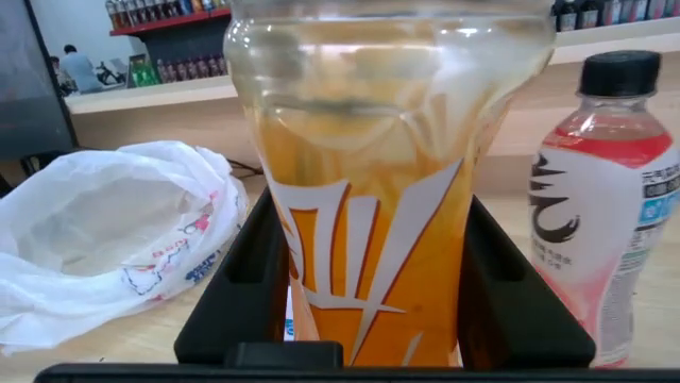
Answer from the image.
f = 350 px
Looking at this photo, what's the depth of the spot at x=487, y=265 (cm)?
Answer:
8.2 centimetres.
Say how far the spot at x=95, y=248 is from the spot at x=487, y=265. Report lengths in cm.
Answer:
58.3 centimetres.
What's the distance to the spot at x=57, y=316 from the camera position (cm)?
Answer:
34.8 centimetres.
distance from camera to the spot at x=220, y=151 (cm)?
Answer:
75.0 centimetres.
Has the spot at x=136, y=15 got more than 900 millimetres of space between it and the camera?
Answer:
Yes.
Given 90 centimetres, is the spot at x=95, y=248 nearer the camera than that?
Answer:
Yes.
